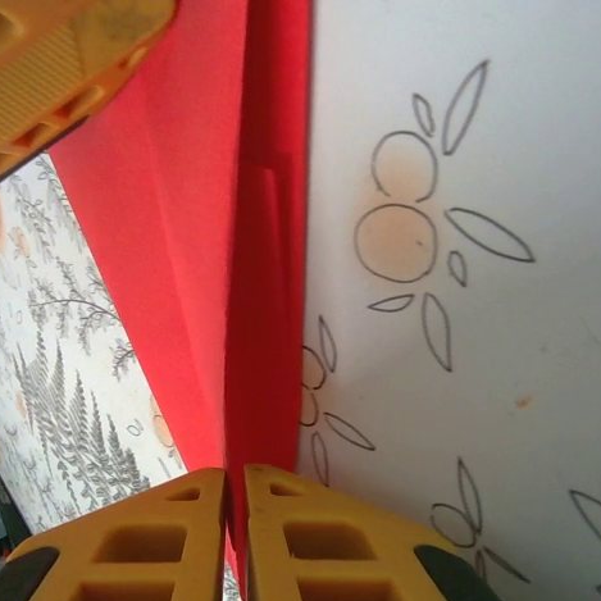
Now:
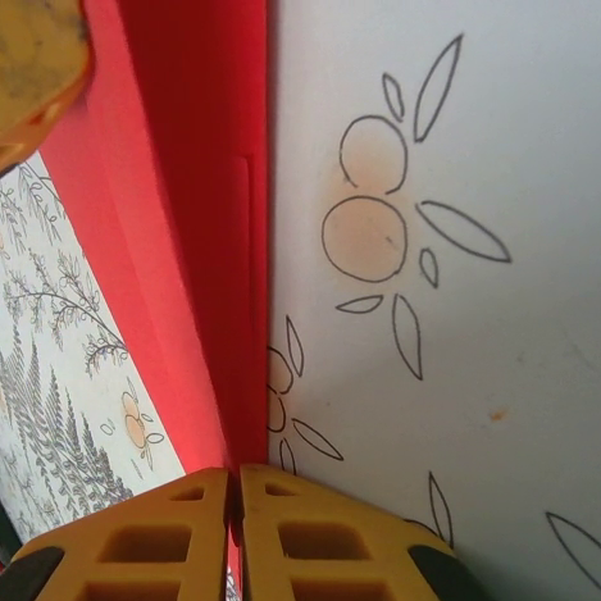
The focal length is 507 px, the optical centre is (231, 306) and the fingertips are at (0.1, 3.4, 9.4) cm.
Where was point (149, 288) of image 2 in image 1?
[187, 292]
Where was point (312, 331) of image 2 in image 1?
[344, 329]
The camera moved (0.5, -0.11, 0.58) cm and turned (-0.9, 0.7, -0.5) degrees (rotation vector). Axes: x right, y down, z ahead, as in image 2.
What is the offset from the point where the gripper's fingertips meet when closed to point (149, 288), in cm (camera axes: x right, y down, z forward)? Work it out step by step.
In image 1: (187, 292)
Lens distortion: small
With the camera's turn undone = (187, 292) rotated by (0.9, -0.7, 0.5) degrees = (181, 284)
Shift in x = 181 − 149 = 32 px
Pixels from centre = 181 − 231 = -50 px
Depth = (focal length × move right − pixels from centre × move ahead) ÷ shift = (507 × 0.5 − (-50) × 0.58) ÷ 32 = (253.5 − (-29)) ÷ 32 = 282.5 ÷ 32 = 8.8 cm
Right of the camera = (x − centre x) × depth ÷ focal length = (149 − 231) × 8.8 ÷ 507 = -1.4 cm
Down from the camera = (y − centre y) × depth ÷ focal length = (288 − 306) × 8.8 ÷ 507 = -0.3 cm
Offset = (right, down, depth) − fingertips = (-1.4, -0.3, 8.8) − (0.1, 3.4, 9.4) = (-1.5, -3.7, -0.6) cm
If I closed now, would that point be between the fingertips? no
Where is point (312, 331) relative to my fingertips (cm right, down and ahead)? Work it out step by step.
In image 1: (344, 329)
Lens distortion: small
With the camera's turn undone = (344, 329) rotated by (0.9, -0.7, 0.5) degrees = (337, 322)
Shift in x = 337 − 312 = 25 px
Pixels from centre = 337 − 231 = 106 px
Depth = (focal length × move right − pixels from centre × move ahead) ÷ shift = (507 × 0.5 − 106 × 0.58) ÷ 25 = (253.5 − 61.48) ÷ 25 = 192.02 ÷ 25 = 7.7 cm
Right of the camera = (x − centre x) × depth ÷ focal length = (312 − 231) × 7.7 ÷ 507 = 1.2 cm
Down from the camera = (y − centre y) × depth ÷ focal length = (331 − 306) × 7.7 ÷ 507 = 0.4 cm
Offset = (right, down, depth) − fingertips = (1.2, 0.4, 7.7) − (0.1, 3.4, 9.4) = (1.1, -3.0, -1.7) cm
If I closed now, would that point be between the fingertips? no
